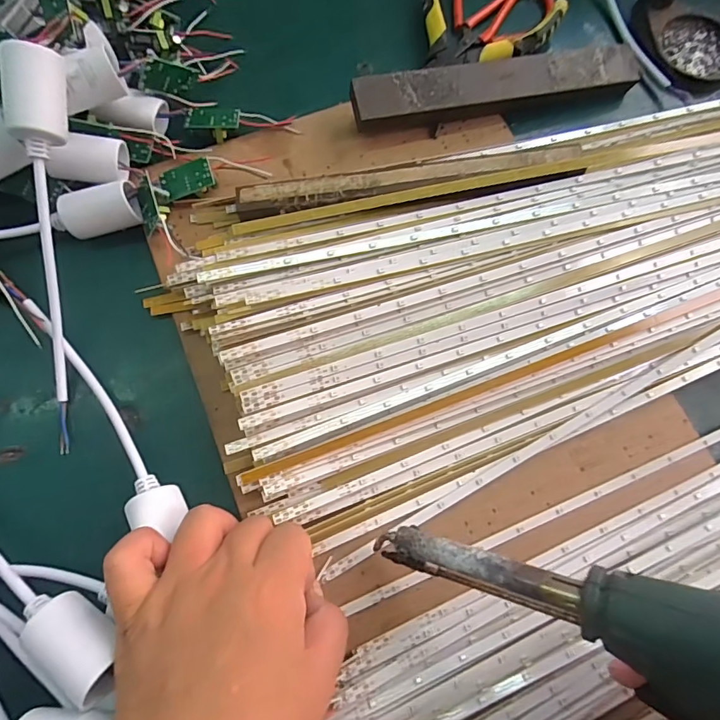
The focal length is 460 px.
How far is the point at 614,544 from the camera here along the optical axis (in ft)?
0.843

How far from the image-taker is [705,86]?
0.351 metres

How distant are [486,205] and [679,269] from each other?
0.398ft

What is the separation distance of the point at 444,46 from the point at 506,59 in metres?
0.045

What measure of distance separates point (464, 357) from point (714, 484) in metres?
0.162

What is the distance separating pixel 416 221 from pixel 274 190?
90 mm

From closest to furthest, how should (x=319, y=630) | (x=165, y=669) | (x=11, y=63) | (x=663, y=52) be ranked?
(x=165, y=669)
(x=319, y=630)
(x=11, y=63)
(x=663, y=52)

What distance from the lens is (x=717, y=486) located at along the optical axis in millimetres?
266

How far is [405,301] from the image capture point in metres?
0.260

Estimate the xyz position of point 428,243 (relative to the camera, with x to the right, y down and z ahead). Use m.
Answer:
(0.041, -0.069, 0.275)

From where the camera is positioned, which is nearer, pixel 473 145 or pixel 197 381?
pixel 197 381

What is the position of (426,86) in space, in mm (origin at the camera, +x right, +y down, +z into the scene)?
(45, -184, 310)

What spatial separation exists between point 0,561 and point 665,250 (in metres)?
0.402

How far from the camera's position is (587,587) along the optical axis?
0.574 feet

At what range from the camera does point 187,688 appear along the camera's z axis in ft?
0.560

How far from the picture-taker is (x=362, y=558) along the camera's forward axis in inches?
9.90

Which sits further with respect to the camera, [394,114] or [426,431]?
[394,114]

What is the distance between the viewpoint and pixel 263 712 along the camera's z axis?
0.173 meters

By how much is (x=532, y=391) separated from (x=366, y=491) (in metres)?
0.112

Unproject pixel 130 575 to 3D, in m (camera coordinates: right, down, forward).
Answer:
(-0.099, 0.093, 0.199)

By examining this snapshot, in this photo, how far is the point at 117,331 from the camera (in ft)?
0.970

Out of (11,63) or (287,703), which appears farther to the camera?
(11,63)

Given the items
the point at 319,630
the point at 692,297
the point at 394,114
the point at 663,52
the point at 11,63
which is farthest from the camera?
the point at 663,52
